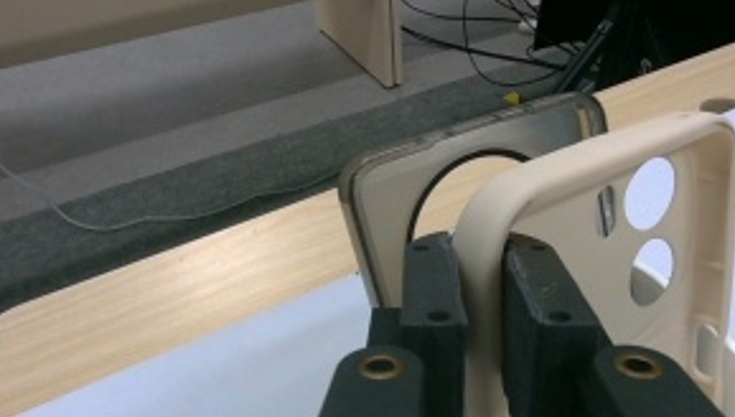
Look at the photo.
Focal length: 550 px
Find the distance between the spot at column 301, row 331 and the camera. Give it in centimetres. Roughly is fine.
Answer: ~28 cm
Is the spot at column 169, row 219 or the spot at column 522, row 92 the nearer one?
Answer: the spot at column 169, row 219
Estimate the camera's range to the spot at column 95, row 283. Give it in centimetres. Roughly is fine.
Answer: ~35 cm
Which one is closer to the lens, the spot at column 186, row 306 or the spot at column 296, row 184, in this image?
Answer: the spot at column 186, row 306
How much distance separates the camera from the spot at column 232, row 286 in centimetres? Roughly is fine.
Answer: ~34 cm
